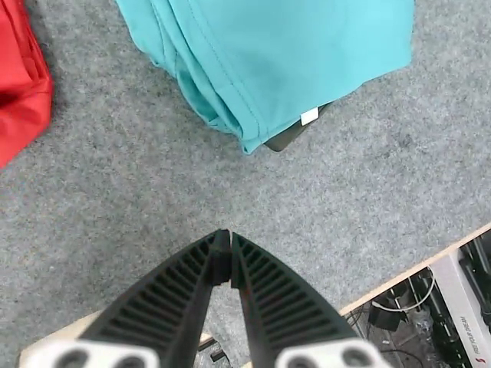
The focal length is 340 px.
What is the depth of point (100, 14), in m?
0.23
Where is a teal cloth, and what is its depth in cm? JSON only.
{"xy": [253, 63], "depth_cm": 21.7}
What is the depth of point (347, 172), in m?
0.28
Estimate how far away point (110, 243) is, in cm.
24.5
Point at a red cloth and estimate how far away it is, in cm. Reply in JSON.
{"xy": [26, 82], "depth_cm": 21.7}
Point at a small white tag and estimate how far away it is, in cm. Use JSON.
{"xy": [311, 115], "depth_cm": 23.5}
